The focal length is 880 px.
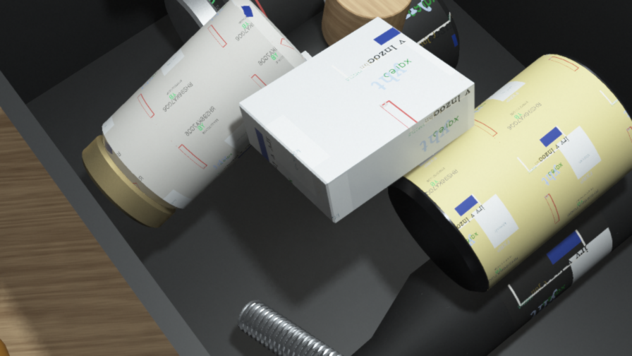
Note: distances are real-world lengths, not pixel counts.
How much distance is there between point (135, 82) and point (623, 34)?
313mm

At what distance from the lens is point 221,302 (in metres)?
0.52

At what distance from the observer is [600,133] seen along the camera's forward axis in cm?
41.4

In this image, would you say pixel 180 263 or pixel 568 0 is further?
pixel 180 263

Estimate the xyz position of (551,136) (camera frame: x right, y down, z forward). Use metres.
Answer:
(0.111, -0.019, 0.411)

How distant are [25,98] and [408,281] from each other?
0.947 ft

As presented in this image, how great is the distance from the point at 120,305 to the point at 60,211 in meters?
0.08

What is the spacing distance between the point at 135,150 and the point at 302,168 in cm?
10.2

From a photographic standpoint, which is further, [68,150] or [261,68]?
[68,150]

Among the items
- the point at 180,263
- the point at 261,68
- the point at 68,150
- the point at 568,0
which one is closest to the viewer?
the point at 261,68

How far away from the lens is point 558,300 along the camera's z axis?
0.51 meters

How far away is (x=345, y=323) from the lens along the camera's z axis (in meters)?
0.51

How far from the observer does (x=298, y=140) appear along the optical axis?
395 millimetres

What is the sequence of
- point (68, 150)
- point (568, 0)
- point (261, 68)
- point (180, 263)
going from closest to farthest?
point (261, 68), point (568, 0), point (180, 263), point (68, 150)

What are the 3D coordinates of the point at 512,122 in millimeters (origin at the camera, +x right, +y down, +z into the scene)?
(93, -26, 416)

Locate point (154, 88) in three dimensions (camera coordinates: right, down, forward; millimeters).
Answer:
(-83, -46, 449)

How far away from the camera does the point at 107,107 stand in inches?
23.06

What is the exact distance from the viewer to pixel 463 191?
0.41 metres

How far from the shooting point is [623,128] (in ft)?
1.37

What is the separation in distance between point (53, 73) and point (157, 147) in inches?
7.08

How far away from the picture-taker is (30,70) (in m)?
0.57

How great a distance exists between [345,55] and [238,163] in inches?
6.22

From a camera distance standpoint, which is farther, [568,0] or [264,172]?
[264,172]
